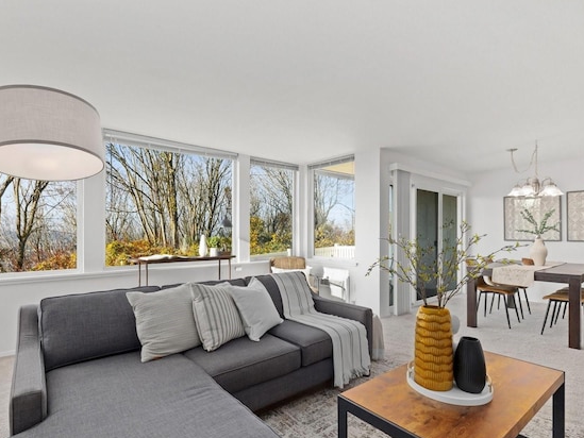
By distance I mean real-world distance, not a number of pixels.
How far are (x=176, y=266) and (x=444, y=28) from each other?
149 inches

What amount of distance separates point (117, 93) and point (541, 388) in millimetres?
3504

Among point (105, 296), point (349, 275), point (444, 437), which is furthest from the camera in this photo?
point (349, 275)

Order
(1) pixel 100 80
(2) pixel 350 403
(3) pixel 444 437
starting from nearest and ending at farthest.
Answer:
(3) pixel 444 437 → (2) pixel 350 403 → (1) pixel 100 80

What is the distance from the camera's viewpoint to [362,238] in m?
4.81

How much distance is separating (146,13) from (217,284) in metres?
1.82

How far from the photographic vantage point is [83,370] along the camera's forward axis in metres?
1.82

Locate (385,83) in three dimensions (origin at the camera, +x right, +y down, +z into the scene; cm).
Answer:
(75, -108, 274)

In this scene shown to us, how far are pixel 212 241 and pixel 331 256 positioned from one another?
2025 millimetres

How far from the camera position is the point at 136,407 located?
1436 mm

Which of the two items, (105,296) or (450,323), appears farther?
(105,296)

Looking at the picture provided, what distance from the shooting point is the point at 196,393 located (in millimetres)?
1572

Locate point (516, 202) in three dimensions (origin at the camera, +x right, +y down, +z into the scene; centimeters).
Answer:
(396, -28, 601)

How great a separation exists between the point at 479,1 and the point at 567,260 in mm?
5359

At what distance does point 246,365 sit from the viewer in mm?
1983

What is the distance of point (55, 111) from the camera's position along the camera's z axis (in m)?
1.06

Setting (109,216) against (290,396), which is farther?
(109,216)

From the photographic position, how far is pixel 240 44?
2.18 meters

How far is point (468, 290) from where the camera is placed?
4228mm

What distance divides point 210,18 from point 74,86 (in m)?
1.51

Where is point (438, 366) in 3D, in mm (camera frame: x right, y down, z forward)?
(675, 679, 1536)

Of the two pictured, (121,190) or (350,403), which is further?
(121,190)

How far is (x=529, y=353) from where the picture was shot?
128 inches
